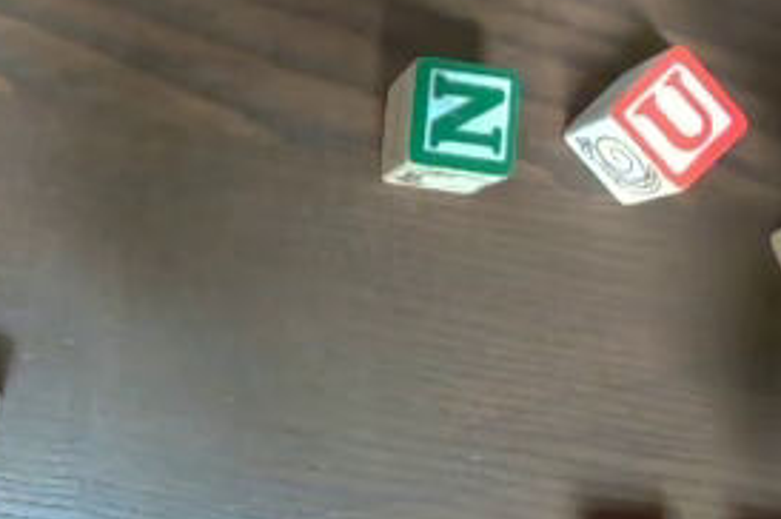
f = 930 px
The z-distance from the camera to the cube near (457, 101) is 24.4 cm.
